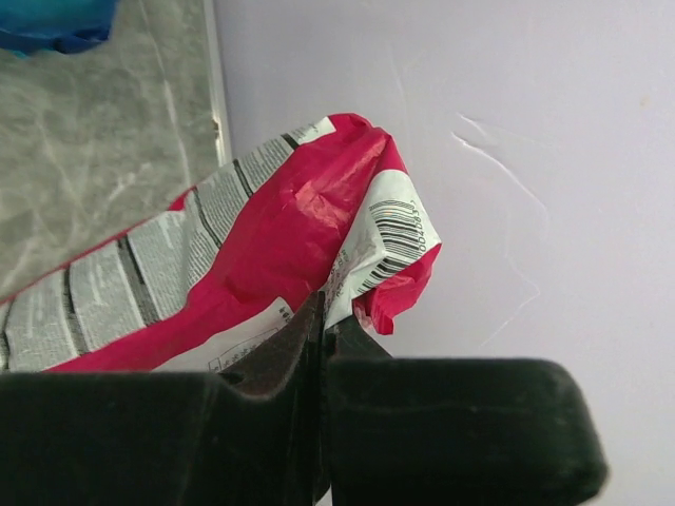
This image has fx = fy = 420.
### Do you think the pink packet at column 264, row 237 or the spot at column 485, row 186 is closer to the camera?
The pink packet at column 264, row 237, it seems.

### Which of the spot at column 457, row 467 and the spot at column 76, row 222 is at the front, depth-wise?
The spot at column 457, row 467.

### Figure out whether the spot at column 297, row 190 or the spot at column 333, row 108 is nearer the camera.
The spot at column 297, row 190, by the look of it.

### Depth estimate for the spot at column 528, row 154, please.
It's 26.3 centimeters away.

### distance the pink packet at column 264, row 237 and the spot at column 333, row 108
Around 21.0 centimeters, point to point.

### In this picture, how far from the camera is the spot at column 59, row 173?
24.6 centimeters from the camera.

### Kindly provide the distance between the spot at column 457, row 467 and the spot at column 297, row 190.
It comes to 13.0 centimeters.

